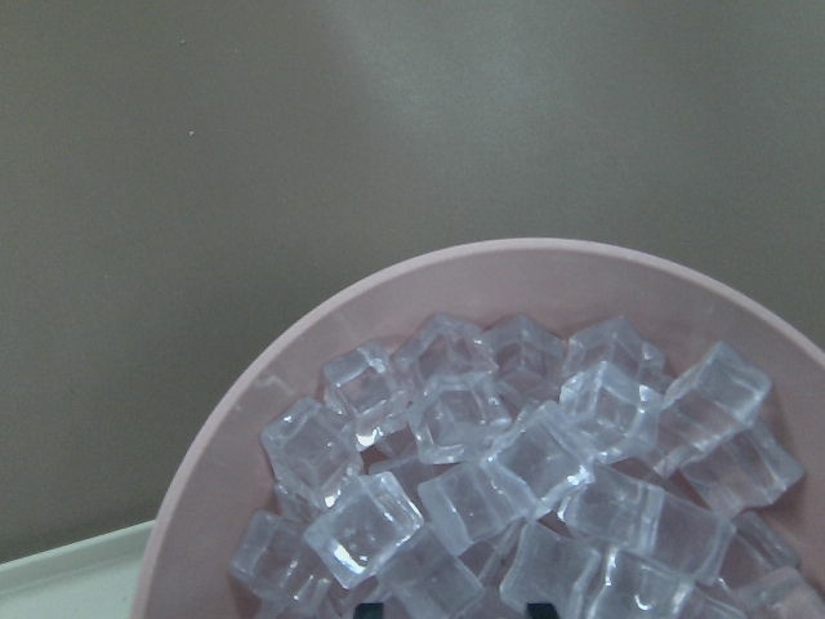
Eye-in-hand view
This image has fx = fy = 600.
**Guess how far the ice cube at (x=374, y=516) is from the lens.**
172 mm

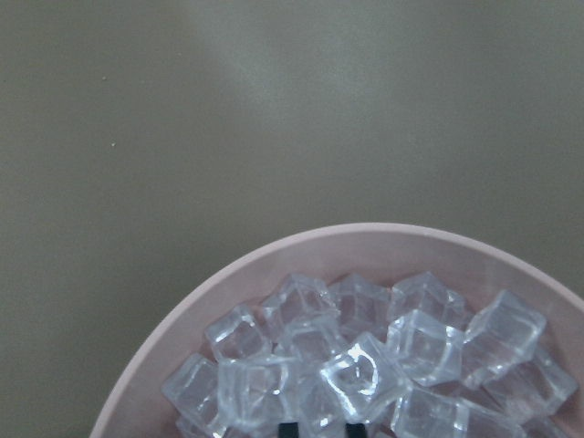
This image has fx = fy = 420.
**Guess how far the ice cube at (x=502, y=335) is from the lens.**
166 mm

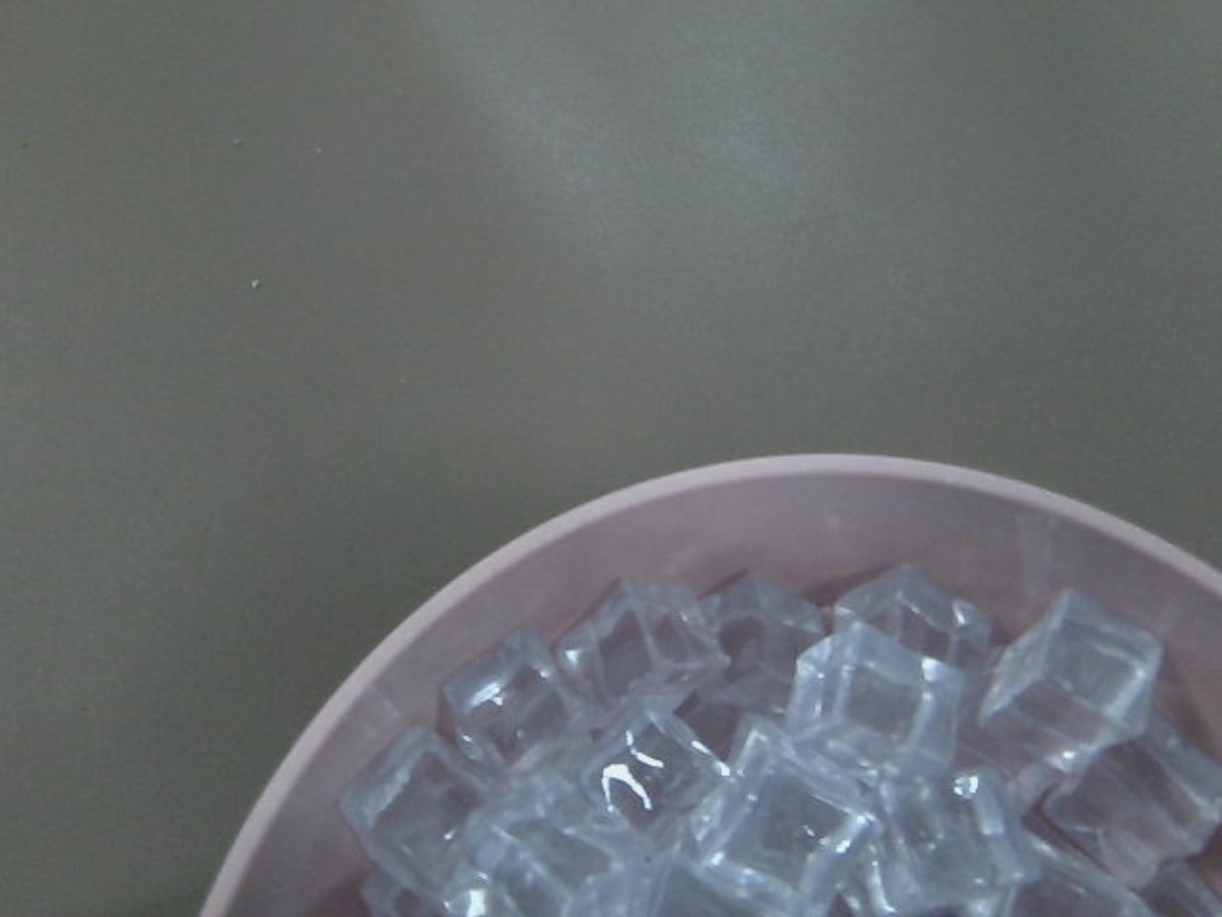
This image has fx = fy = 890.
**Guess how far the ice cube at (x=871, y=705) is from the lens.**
170 mm

